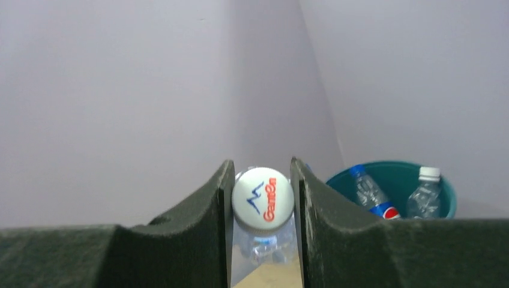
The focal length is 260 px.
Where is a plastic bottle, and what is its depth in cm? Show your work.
Pixel: (264, 229)
Opposite edges: (235, 216), (293, 214)
Size in the image = sqrt((293 - 235)**2 + (216 - 214)**2) = 58 px
Real size ~ 2.8 cm
Distance from the camera = focal length * real size / size in the image = 260 * 2.8 / 58 = 12.6 cm
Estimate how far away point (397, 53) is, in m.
0.563
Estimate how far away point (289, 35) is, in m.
0.778
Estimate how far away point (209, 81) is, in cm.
66.1
